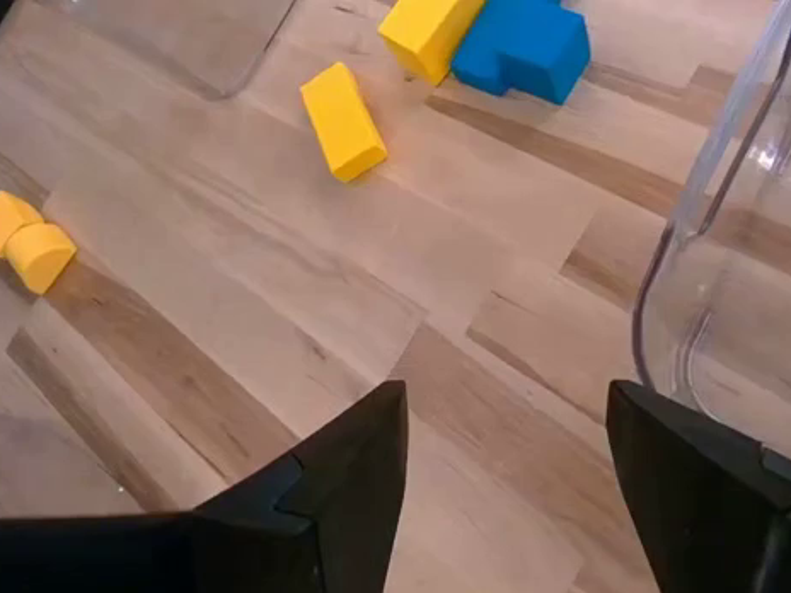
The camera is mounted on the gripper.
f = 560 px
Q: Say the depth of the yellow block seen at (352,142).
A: ~28.7 cm.
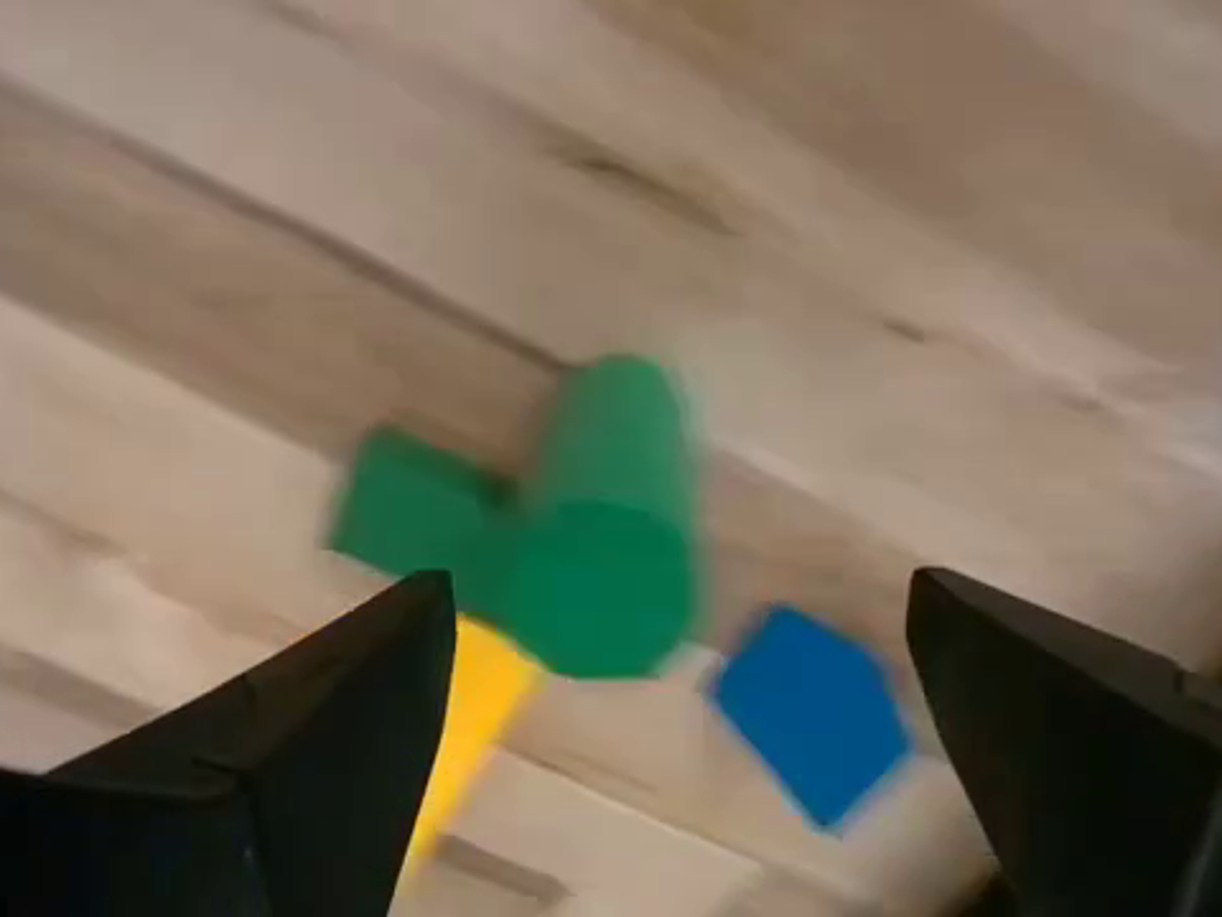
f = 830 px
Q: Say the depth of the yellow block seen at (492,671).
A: ~18.0 cm.
